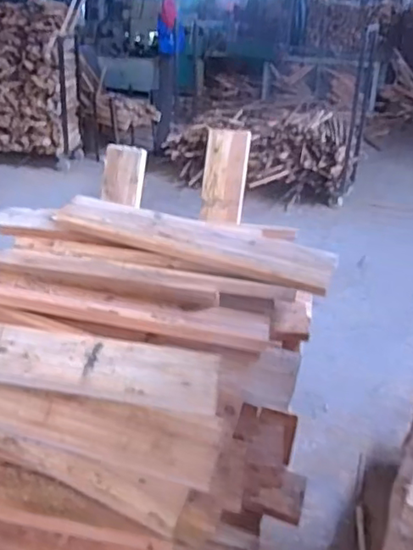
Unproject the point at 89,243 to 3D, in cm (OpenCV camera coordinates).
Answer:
(-20.6, -5.4, 99.8)

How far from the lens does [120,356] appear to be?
2.518 feet

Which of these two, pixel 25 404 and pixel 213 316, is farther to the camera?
pixel 213 316

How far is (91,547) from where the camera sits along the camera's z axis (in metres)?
0.713

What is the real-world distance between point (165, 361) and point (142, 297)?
0.462ft

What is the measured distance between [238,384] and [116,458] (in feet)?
0.577

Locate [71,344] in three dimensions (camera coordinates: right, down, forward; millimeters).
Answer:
(-182, 94, 780)

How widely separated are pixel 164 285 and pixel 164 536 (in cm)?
34.0

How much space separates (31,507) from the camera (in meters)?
0.707

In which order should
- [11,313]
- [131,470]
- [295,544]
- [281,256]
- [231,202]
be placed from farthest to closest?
[295,544] > [231,202] > [281,256] > [11,313] > [131,470]

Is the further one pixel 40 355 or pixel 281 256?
pixel 281 256

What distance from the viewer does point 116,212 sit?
1012mm

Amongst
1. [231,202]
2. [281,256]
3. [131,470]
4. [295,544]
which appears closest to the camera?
[131,470]

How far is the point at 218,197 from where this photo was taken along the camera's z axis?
3.836 ft

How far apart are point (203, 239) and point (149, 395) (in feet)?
1.023

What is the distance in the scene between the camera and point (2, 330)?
793 millimetres

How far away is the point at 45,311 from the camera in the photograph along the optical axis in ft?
2.712

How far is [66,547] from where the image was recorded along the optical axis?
0.712 meters

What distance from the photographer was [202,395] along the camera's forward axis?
2.387 ft

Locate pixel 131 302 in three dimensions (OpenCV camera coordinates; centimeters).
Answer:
(-11.2, 4.0, 85.4)

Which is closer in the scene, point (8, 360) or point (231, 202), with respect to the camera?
point (8, 360)

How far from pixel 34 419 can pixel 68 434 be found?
1.91 inches

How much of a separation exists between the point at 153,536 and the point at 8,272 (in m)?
0.433
